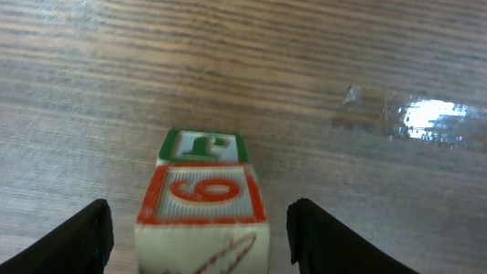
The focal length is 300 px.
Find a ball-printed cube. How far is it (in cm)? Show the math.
Location: (202, 224)
Edges: (137, 218), (265, 218)
Size in the image = 265 − 137 = 128 px
Real size ≈ 3.0 cm
Depth = focal length × real size ÷ size in the image = 300 × 3.0 ÷ 128 = 7.0 cm
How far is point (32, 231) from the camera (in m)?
0.137
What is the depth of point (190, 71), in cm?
11.4
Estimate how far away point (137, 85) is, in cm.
11.6
